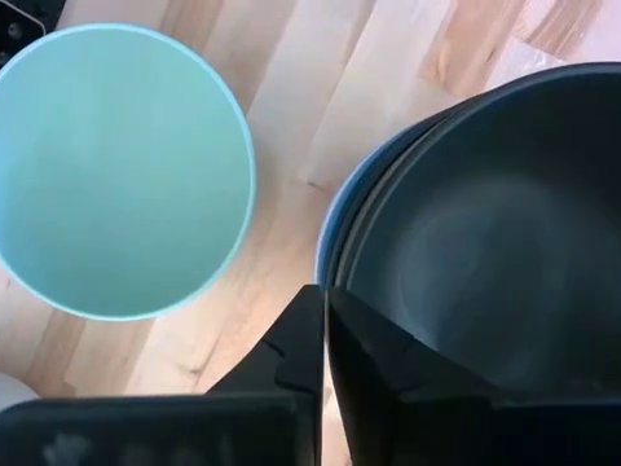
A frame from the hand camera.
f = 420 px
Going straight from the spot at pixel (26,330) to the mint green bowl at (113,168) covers 13.5 cm.
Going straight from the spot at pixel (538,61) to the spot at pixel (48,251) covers 32.3 cm.
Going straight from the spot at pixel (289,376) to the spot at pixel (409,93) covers 25.0 cm.
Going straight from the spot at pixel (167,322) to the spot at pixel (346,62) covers 21.2 cm.
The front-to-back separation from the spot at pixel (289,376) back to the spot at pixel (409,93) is 21.4 cm.
